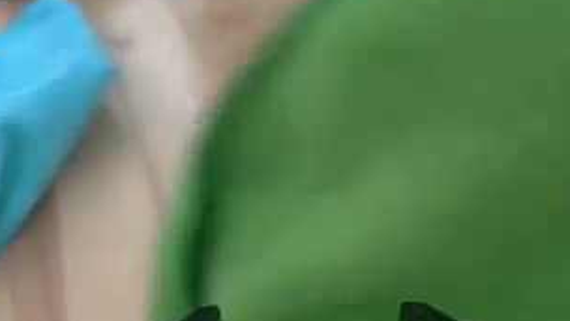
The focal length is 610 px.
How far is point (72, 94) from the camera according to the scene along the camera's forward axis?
0.291 metres

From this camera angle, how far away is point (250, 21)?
0.415m

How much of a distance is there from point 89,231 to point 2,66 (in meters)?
0.141

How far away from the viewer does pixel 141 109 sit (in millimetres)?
332

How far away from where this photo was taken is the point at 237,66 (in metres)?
0.364

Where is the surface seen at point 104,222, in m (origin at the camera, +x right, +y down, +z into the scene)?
(-0.078, 0.027, 0.257)

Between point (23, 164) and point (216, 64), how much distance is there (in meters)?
0.143

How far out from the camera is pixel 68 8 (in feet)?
1.215

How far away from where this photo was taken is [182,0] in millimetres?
455

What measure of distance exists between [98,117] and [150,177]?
6.9cm

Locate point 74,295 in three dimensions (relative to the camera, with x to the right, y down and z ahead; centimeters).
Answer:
(-8.1, 5.1, 22.3)

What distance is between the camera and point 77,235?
251mm

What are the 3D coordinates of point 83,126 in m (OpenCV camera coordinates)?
(-0.100, -0.016, 0.298)

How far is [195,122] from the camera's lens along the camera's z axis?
1.041ft

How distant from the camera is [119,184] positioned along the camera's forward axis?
279 millimetres
